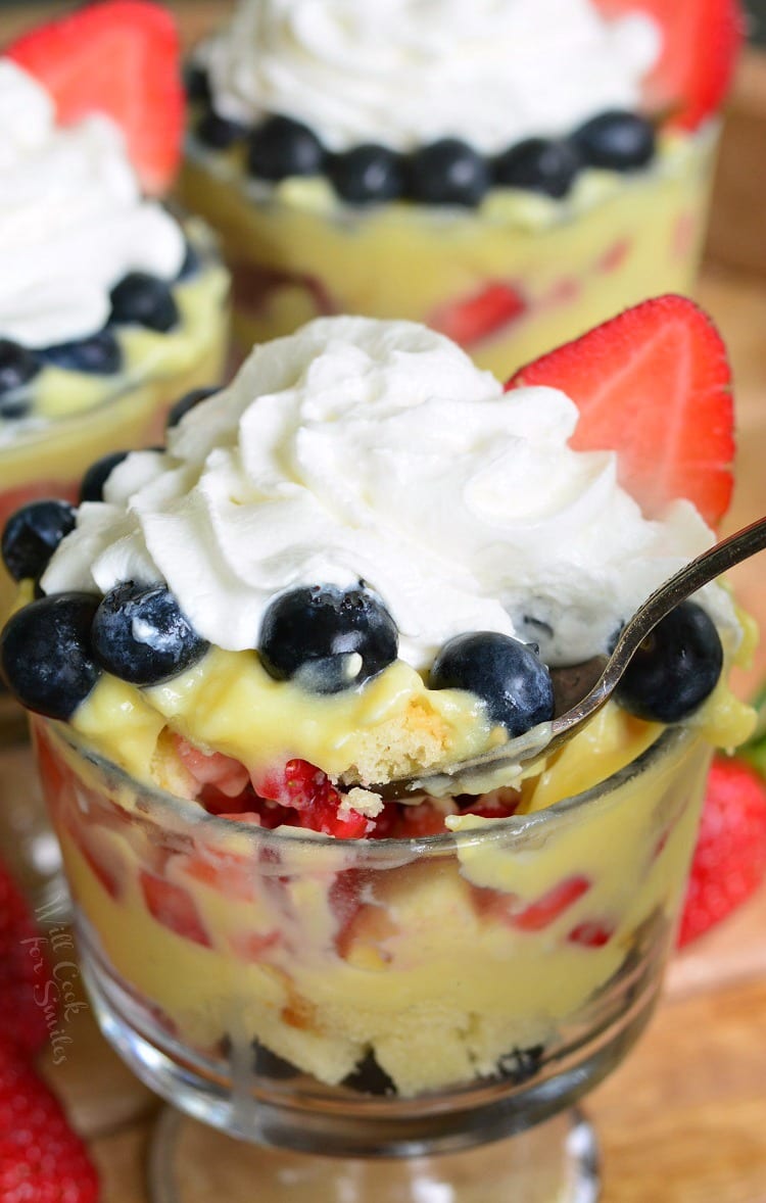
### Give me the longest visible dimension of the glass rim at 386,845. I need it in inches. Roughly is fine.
about 3 in

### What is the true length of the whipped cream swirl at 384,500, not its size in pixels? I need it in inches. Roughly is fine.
about 3 in

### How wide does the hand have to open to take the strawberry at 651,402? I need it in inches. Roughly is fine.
about 1 in

